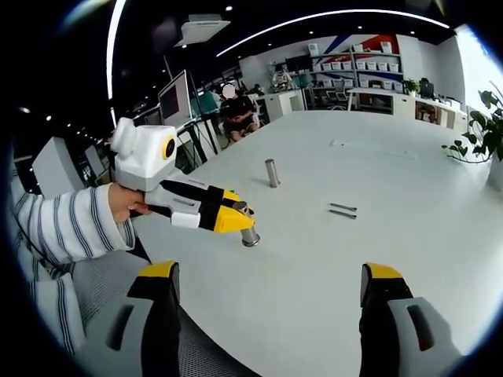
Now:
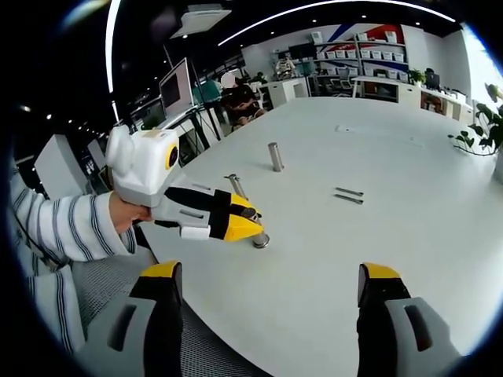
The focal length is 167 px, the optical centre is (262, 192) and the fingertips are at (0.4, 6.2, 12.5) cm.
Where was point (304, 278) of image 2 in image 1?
[300, 285]
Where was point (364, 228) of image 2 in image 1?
[358, 241]
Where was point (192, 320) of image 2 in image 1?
[189, 325]
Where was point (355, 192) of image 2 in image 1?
[348, 208]
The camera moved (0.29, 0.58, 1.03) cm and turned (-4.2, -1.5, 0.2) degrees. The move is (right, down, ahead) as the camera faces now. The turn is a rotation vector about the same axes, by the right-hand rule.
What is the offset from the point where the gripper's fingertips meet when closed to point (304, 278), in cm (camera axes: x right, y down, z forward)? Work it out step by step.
Match in image 1: (300, 285)
Lens distortion: too large to triangulate
Depth ~ 18.1 cm
Right of the camera ~ 5.2 cm
Down from the camera ~ 10.6 cm
From the fingertips = (right, down, depth) - fingertips = (5.2, 10.6, 18.1) - (0.4, 6.2, 12.5) = (4.8, 4.4, 5.6) cm
Between the fingers? no
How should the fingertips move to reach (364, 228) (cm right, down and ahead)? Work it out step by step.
Match in image 1: (358, 241)
Lens distortion: too large to triangulate
Depth ~ 20.5 cm
Right of the camera ~ 14.7 cm
Down from the camera ~ 5.3 cm
From the fingertips = (right, down, depth) - fingertips = (14.7, 5.3, 20.5) - (0.4, 6.2, 12.5) = (14.3, -0.9, 8.0) cm
Between the fingers? no
